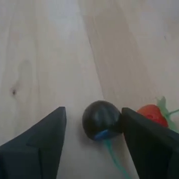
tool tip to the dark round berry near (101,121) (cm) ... 1.1
